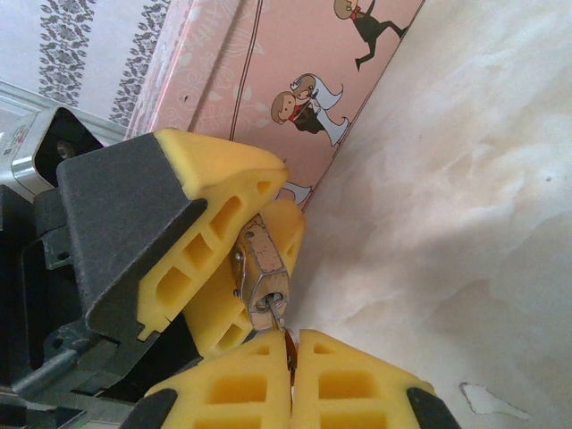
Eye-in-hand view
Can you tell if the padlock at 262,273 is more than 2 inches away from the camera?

Yes.

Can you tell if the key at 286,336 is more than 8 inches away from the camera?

No.

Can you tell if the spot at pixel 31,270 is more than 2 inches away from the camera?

Yes.

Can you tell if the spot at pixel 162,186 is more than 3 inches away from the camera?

Yes.

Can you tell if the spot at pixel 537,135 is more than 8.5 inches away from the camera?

No.

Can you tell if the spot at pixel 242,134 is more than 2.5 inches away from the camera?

Yes.

